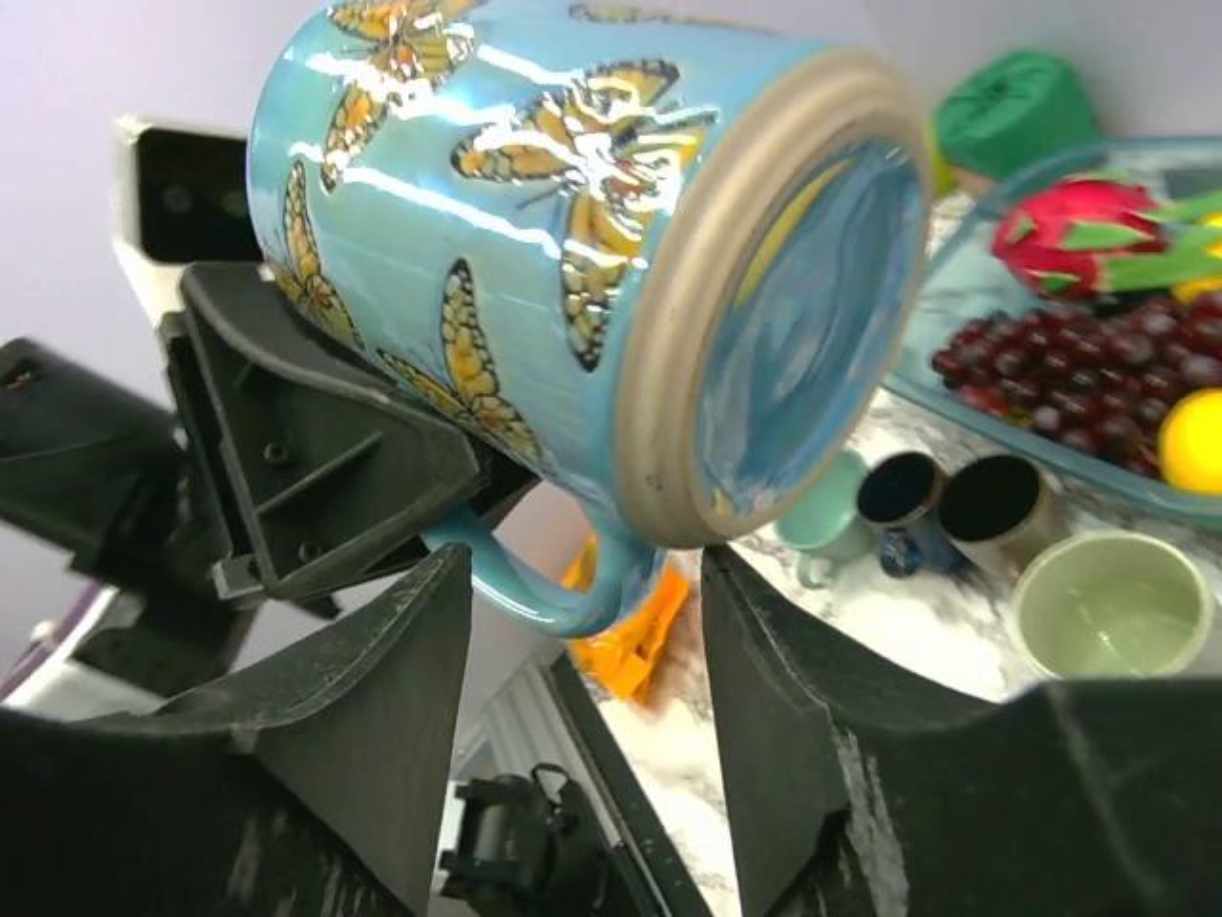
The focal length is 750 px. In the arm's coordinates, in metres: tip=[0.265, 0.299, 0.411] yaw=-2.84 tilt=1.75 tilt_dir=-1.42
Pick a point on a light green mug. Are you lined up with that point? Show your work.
Light green mug: pixel (1114, 602)
Spot straight below the gripper: (597, 571)
Gap right in the image ≈ 0.079 m
Gap up in the image ≈ 0.177 m (as if seen from straight overhead; perspective puts the point's pixel below the landing spot)
Image right, in the arm's axes = (cos(yaw), sin(yaw)) = (cos(-2.84), sin(-2.84)) = (-0.955, -0.297)
Image up, in the arm's axes = (-sin(yaw), cos(yaw)) = (0.297, -0.955)
Move = gap right × image right + gap up × image up = 0.079 × (-0.955, -0.297) + 0.177 × (0.297, -0.955) = (-0.023, -0.192) m
Goal = tip + move = (0.265, 0.299) + (-0.023, -0.192) = (0.242, 0.107) m
Length of the move = √((-0.023)² + (-0.192)²) = 0.193 m
Lined up (within 0.02 m)? 0.193 ≥ 0.02, so no
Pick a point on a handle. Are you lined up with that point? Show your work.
Handle: pixel (510, 583)
Spot straight below the gripper: (597, 571)
Gap right in the image ≈ -0.024 m
Gap up in the image ≈ 0.011 m
Image right, in the arm's axes = (cos(yaw), sin(yaw)) = (cos(-2.84), sin(-2.84)) = (-0.955, -0.297)
Image up, in the arm's axes = (-sin(yaw), cos(yaw)) = (0.297, -0.955)
Move = gap right × image right + gap up × image up = -0.024 × (-0.955, -0.297) + 0.011 × (0.297, -0.955) = (0.026, -0.003) m
Goal = tip + move = (0.265, 0.299) + (0.026, -0.003) = (0.291, 0.296) m
Length of the move = √(0.026² + (-0.003)²) = 0.026 m
Lined up (within 0.02 m)? 0.026 ≥ 0.02, so no
